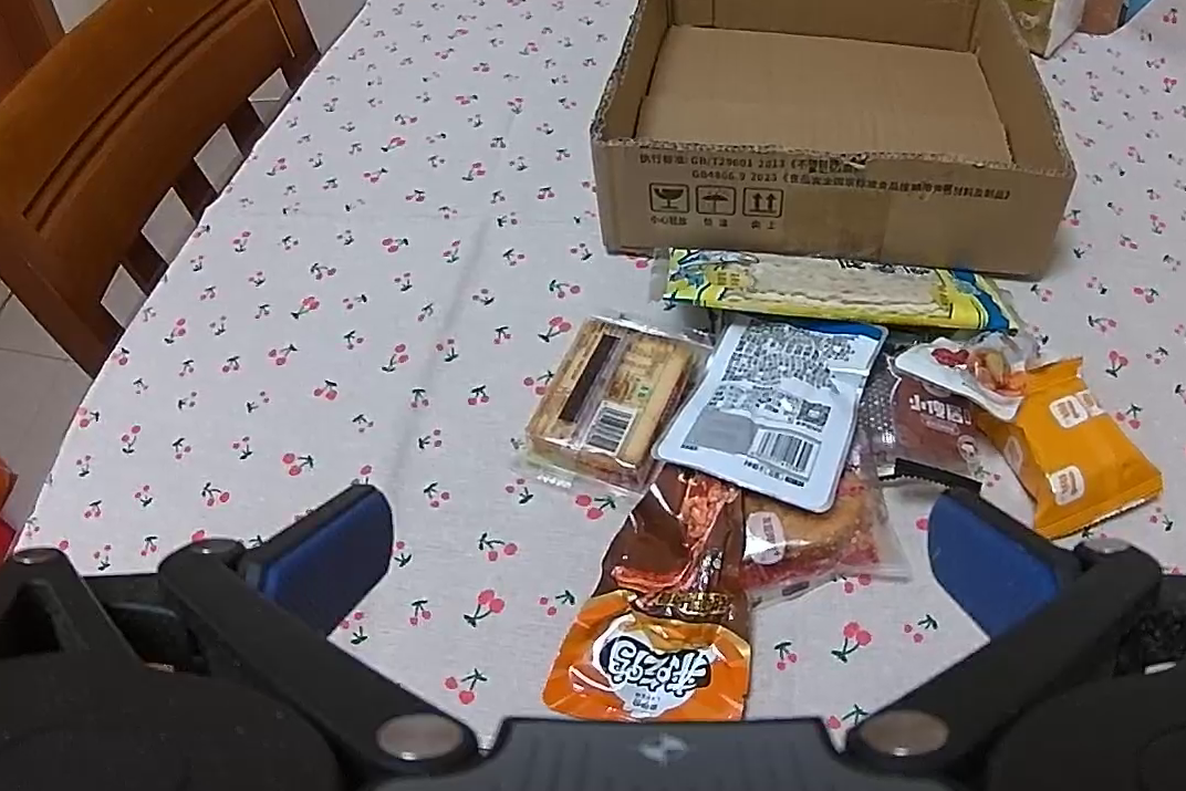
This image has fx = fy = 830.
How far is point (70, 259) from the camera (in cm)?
45.9
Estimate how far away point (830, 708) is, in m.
0.29
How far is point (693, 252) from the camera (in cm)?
44.7
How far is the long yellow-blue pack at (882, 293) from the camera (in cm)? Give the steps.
Real span ~ 17.8 cm
Edge pixels: (668, 276), (1006, 303)
Span in the image = sqrt((1006 - 668)**2 + (303 - 276)**2) = 339 px
Distance from the camera = focal length * real span / span in the image = 830 * 17.8 / 339 = 43.6 cm
